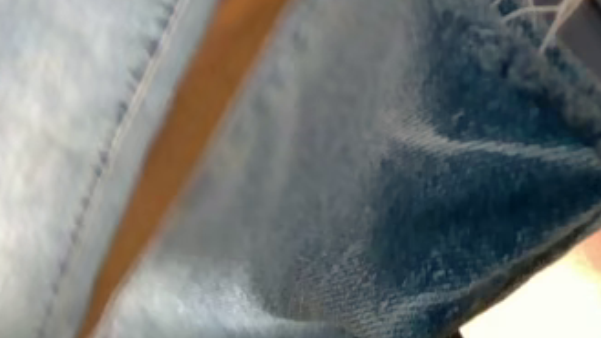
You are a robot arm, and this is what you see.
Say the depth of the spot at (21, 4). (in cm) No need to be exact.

43 centimeters

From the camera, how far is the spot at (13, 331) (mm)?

505 millimeters

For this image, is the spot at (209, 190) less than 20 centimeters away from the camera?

Nope

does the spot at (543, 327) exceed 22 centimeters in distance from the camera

Yep

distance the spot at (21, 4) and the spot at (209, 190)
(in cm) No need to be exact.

18 centimeters

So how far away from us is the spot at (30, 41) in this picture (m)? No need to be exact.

0.43 meters

